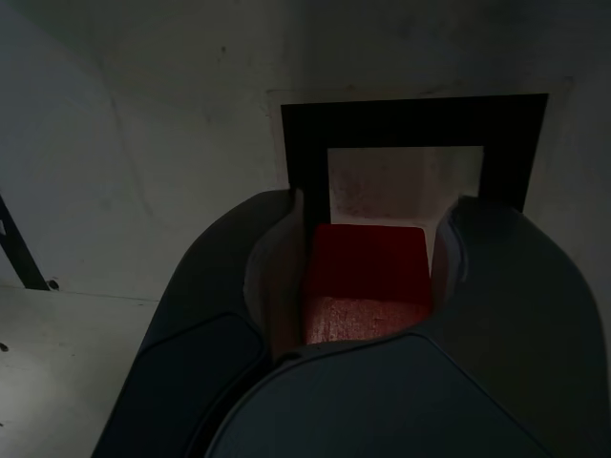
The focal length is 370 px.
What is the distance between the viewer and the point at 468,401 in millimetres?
52

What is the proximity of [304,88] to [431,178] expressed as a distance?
63 mm

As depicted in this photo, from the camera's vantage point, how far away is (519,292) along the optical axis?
68mm

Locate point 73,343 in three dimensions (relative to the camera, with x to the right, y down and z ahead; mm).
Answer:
(-164, 82, 264)

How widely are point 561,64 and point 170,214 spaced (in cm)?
17.4

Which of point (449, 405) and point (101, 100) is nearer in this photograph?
point (449, 405)

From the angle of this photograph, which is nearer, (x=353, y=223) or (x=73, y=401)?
(x=353, y=223)

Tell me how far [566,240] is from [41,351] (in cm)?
34.2

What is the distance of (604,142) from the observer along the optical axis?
133 mm

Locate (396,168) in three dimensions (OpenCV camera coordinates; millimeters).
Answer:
(39, -25, 153)

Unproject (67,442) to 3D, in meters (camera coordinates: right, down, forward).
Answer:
(-0.219, 0.198, 0.343)

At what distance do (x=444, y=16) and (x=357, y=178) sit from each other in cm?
6.6

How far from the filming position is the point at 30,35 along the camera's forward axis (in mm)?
159

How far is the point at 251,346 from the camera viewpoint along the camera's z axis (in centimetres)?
6.7

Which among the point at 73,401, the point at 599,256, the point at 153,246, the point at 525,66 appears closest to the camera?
the point at 525,66

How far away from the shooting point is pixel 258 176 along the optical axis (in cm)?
16.8

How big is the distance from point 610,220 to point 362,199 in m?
0.097

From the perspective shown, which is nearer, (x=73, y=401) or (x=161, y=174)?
(x=161, y=174)

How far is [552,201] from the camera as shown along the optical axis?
14.6 centimetres

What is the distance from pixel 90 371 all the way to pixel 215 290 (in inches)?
10.28

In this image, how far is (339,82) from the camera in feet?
0.465

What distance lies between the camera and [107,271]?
220 millimetres

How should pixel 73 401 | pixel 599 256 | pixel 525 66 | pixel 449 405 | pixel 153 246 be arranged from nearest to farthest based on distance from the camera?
pixel 449 405, pixel 525 66, pixel 599 256, pixel 153 246, pixel 73 401
